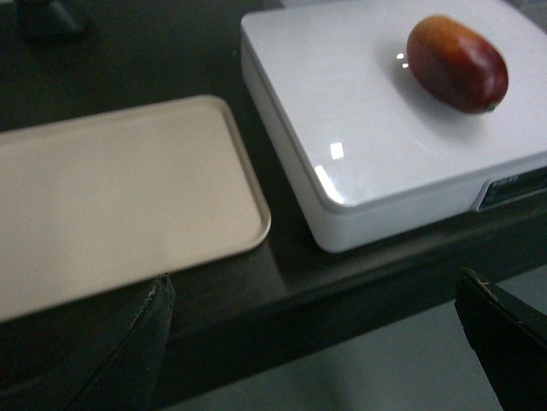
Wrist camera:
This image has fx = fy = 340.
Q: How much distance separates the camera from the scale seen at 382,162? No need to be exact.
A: Approximately 29 centimeters.
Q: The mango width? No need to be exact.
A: Approximately 6 centimeters.
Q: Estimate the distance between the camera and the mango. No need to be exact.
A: Approximately 29 centimeters.
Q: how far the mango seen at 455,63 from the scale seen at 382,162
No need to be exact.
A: Approximately 10 centimeters.
